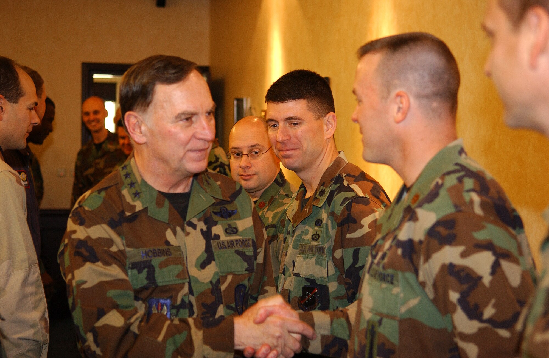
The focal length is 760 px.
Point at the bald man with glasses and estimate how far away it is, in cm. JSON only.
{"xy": [260, 178], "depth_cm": 228.4}
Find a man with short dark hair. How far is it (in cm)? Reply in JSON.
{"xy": [319, 196], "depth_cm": 180.4}
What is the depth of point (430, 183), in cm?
139.0
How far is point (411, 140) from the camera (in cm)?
144.3
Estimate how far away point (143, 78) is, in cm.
155.8
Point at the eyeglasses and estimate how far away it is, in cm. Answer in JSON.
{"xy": [249, 155], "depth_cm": 232.2}
